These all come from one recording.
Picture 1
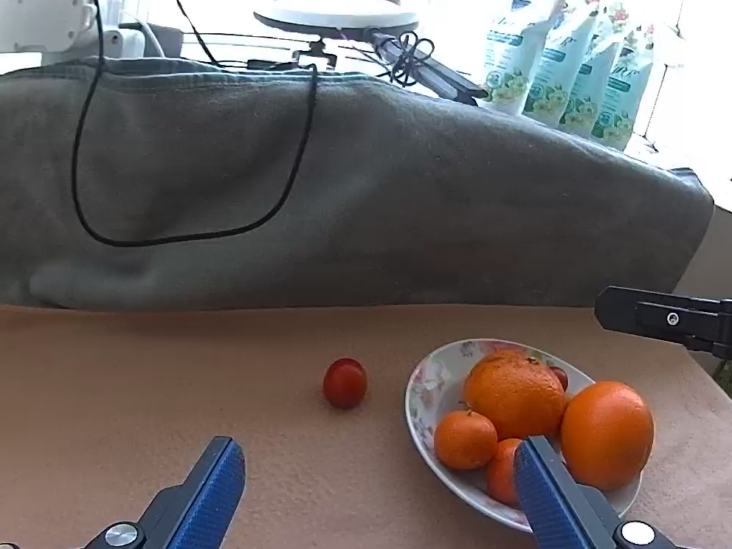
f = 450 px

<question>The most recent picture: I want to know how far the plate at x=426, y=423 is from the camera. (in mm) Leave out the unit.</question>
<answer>281</answer>
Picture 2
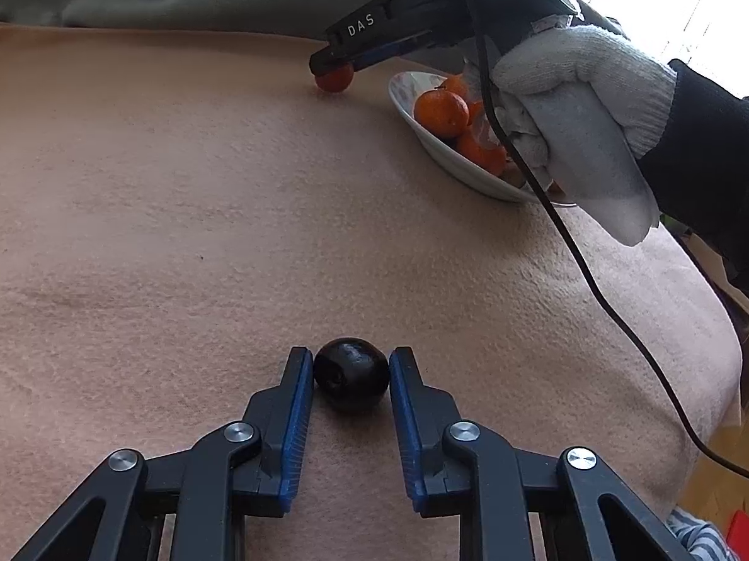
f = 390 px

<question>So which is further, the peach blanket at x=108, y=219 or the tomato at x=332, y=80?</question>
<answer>tomato</answer>
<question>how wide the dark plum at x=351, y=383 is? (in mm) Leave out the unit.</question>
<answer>24</answer>
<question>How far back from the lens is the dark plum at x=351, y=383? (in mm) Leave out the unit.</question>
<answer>116</answer>
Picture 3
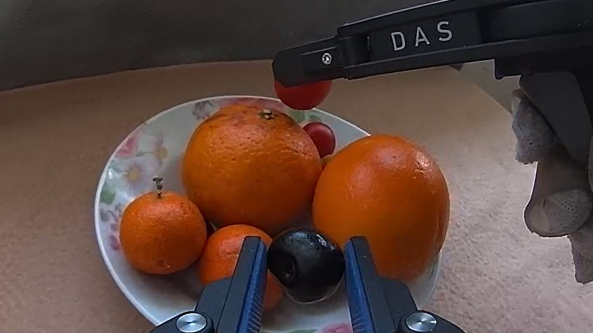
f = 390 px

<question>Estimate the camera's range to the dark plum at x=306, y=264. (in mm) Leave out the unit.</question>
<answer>118</answer>
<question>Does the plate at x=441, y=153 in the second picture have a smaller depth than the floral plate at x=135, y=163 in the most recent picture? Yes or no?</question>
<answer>No.</answer>
